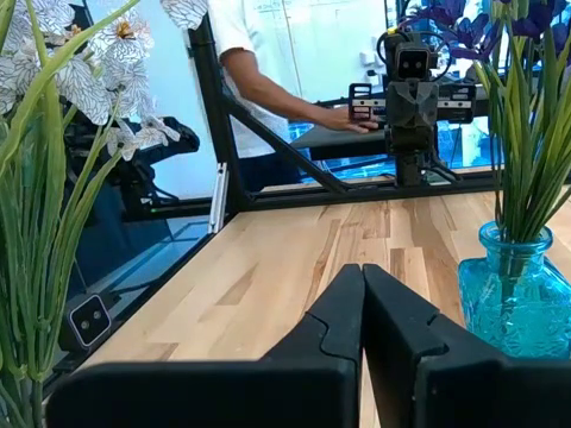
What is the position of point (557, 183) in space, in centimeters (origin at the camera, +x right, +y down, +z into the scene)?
(15.9, -1.8, 20.9)

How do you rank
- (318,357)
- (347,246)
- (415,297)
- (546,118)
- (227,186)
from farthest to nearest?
(227,186) → (347,246) → (546,118) → (415,297) → (318,357)

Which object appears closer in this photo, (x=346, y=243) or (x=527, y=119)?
(x=527, y=119)

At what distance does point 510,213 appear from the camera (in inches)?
9.05

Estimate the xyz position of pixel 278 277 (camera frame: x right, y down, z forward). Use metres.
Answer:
(-0.007, 0.087, 0.530)

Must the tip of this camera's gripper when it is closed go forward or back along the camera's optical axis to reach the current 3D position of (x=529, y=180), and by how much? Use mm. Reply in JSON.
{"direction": "forward", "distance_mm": 106}

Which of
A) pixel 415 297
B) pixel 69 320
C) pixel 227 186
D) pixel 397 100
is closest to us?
pixel 415 297

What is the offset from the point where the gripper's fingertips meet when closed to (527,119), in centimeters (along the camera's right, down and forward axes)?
(11.3, -7.3, 9.6)

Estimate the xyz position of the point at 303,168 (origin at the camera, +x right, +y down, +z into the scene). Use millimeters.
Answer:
(40, -93, 786)

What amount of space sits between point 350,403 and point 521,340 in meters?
0.26

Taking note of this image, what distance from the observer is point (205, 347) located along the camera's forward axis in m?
0.41

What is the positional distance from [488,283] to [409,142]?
0.48 metres

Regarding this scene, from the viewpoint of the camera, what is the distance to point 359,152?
1154mm

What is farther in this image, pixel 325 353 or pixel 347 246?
pixel 347 246

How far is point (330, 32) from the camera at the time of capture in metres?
3.13

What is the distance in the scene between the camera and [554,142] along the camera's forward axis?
0.649ft

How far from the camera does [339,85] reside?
3271mm

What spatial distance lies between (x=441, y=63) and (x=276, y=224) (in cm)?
39.3

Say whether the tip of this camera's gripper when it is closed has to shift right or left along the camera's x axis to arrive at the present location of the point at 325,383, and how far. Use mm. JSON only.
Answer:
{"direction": "left", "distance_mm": 19}

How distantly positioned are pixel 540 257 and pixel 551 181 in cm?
5.2

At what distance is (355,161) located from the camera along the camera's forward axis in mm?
1181

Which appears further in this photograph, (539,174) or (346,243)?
(346,243)

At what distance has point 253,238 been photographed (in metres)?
0.69

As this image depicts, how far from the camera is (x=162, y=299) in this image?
532 mm

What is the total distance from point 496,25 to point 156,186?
0.86 metres

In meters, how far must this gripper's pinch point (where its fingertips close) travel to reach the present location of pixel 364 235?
0.51

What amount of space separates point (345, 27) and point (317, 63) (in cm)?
36.0
